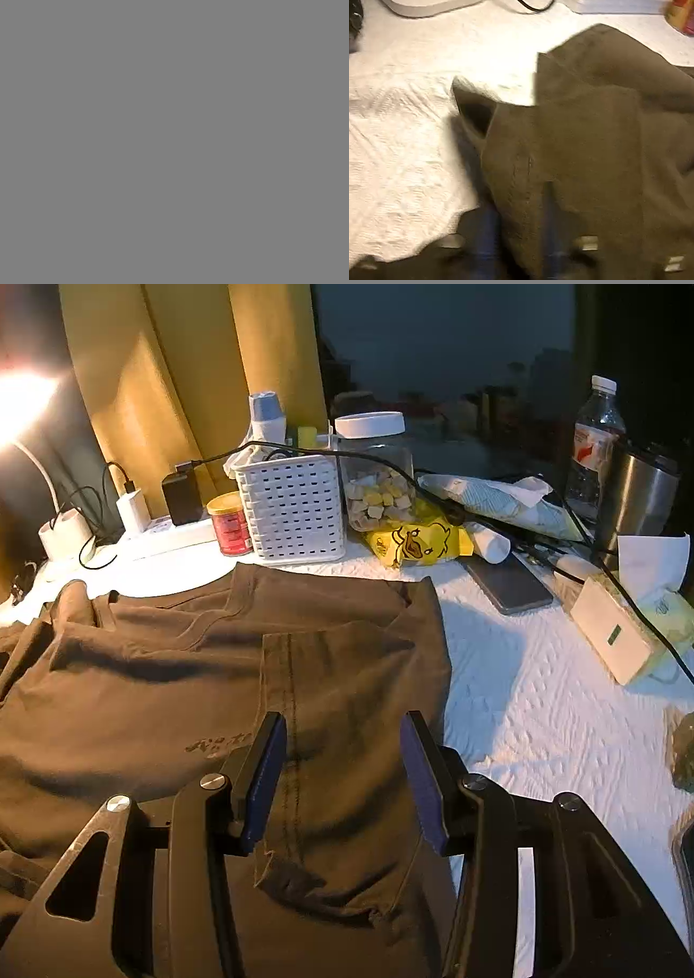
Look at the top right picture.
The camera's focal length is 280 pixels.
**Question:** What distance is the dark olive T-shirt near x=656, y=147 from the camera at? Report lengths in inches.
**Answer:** The dark olive T-shirt near x=656, y=147 sits about 6.2 in away.

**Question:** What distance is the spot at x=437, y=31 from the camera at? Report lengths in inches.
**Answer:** The spot at x=437, y=31 sits about 7.6 in away.

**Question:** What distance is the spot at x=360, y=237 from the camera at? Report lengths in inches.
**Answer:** The spot at x=360, y=237 sits about 4.0 in away.

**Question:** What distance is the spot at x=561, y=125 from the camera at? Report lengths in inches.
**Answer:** The spot at x=561, y=125 sits about 5.6 in away.

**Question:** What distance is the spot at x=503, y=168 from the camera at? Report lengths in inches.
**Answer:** The spot at x=503, y=168 sits about 4.6 in away.

